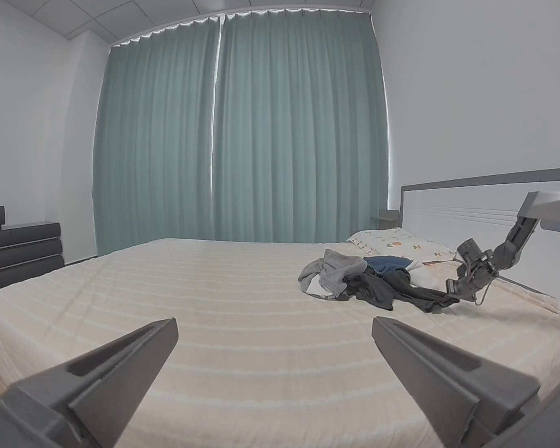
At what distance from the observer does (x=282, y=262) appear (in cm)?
111.0

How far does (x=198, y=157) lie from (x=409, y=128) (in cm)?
189.5

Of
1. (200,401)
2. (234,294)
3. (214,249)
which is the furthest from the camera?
(214,249)

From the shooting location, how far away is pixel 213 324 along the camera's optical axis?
515 millimetres

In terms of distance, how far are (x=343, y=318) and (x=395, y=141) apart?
5.734ft

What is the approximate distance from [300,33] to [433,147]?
1784mm

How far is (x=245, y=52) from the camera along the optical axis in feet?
5.89

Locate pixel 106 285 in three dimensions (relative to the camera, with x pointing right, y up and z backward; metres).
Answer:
(-0.662, -0.240, -0.654)

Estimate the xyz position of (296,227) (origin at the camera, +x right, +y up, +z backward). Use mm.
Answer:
(153, -36, -1979)

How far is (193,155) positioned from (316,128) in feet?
3.98

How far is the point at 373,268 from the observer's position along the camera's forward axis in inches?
30.62

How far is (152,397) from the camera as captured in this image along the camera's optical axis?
262 millimetres

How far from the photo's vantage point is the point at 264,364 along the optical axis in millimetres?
384

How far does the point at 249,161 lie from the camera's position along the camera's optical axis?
1.93 meters

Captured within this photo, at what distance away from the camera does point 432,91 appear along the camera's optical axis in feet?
3.47

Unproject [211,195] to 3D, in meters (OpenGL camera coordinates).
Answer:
(-0.659, 0.274, -1.977)

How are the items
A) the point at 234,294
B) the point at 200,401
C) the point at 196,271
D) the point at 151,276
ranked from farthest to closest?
the point at 196,271
the point at 151,276
the point at 234,294
the point at 200,401

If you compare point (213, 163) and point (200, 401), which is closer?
point (200, 401)

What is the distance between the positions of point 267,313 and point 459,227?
1.07 m

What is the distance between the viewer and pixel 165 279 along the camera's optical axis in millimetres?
790

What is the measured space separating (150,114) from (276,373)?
8.443 ft

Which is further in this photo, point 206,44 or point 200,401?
point 206,44
